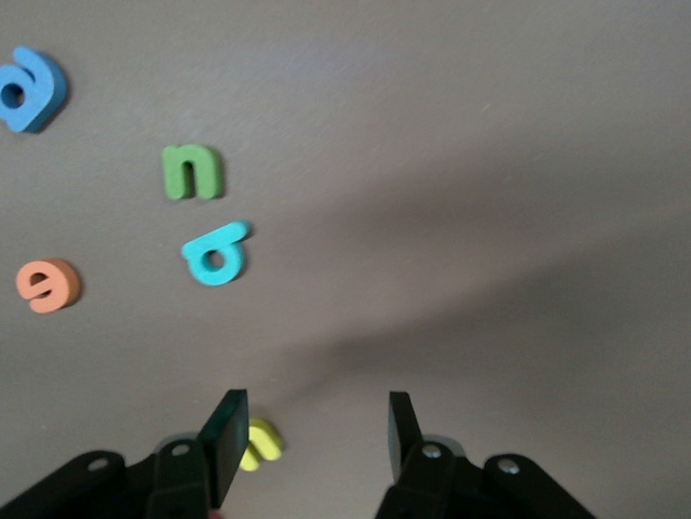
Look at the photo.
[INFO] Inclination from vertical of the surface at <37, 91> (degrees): 88°
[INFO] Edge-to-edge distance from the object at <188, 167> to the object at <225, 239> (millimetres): 13 mm
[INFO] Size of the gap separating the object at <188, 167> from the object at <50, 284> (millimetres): 63 mm
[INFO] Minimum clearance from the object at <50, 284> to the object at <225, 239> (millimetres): 57 mm
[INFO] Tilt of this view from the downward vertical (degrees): 12°
